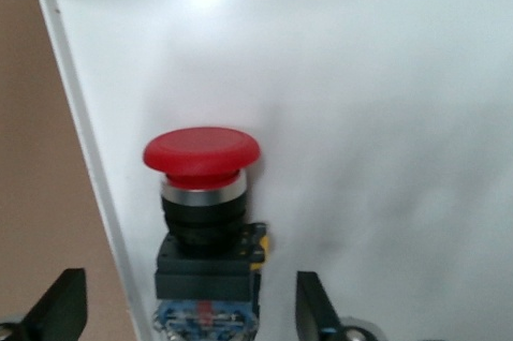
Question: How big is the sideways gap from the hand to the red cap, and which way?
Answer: 0.2 cm to the right.

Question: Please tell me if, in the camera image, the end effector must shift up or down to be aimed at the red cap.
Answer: Needs to go up.

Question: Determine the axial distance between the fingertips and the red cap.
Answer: It's 2.2 cm.

